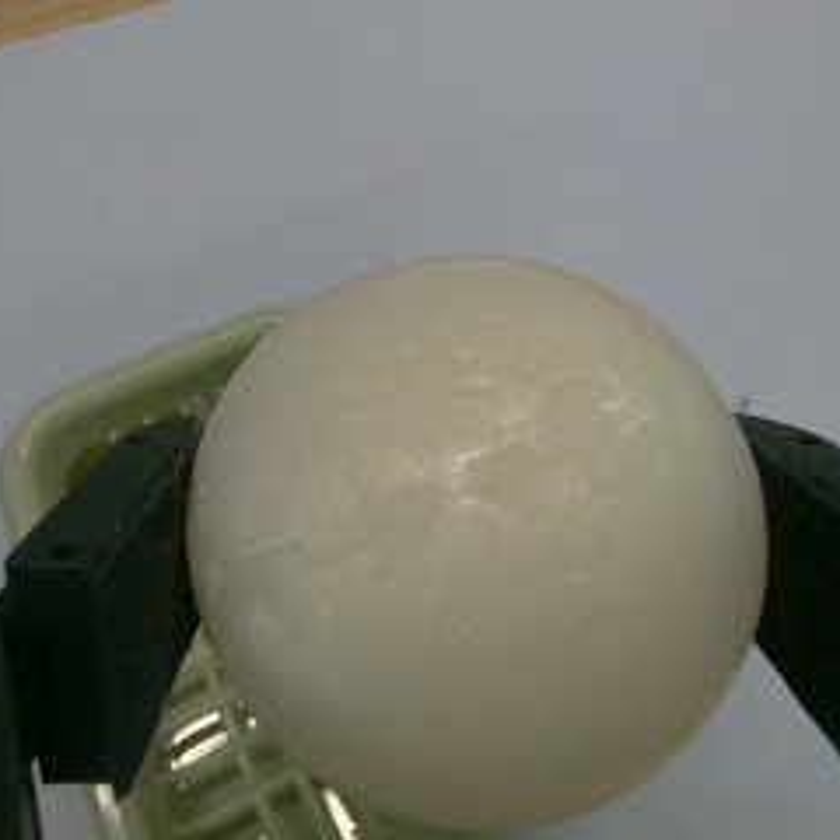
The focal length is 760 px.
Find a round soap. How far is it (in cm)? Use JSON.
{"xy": [477, 516], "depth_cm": 7.2}
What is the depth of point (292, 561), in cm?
7.4
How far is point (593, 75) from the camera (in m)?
0.265
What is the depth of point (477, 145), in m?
0.249
